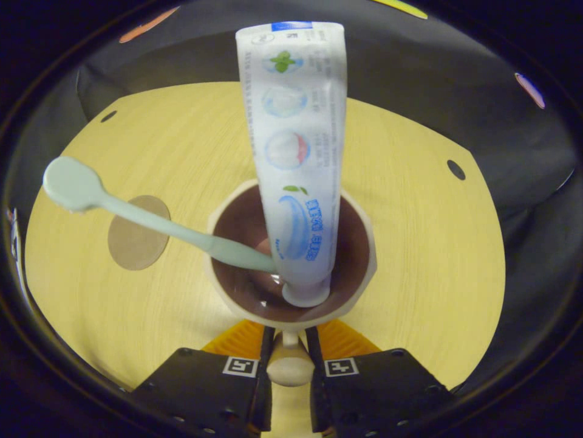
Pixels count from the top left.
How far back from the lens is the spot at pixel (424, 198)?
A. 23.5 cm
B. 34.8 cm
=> A
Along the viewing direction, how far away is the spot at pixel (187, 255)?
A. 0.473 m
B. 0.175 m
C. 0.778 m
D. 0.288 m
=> B
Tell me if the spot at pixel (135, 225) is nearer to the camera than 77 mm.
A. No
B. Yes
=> A
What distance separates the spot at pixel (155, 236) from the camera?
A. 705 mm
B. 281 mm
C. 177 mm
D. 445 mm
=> C
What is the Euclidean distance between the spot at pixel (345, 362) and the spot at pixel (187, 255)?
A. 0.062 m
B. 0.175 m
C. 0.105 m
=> B
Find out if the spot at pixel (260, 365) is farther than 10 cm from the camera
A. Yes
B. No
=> B
